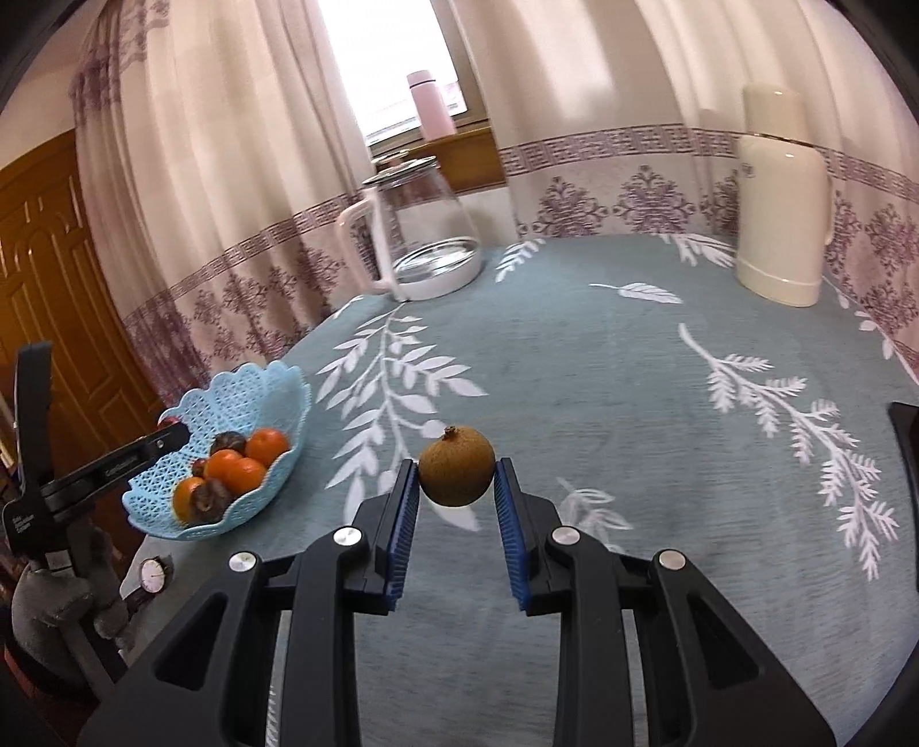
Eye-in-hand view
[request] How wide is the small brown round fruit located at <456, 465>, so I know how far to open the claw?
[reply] 1.1 in
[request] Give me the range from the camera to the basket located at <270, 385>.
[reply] 13.2 in
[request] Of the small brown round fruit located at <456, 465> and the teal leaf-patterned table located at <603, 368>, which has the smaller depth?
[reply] the small brown round fruit
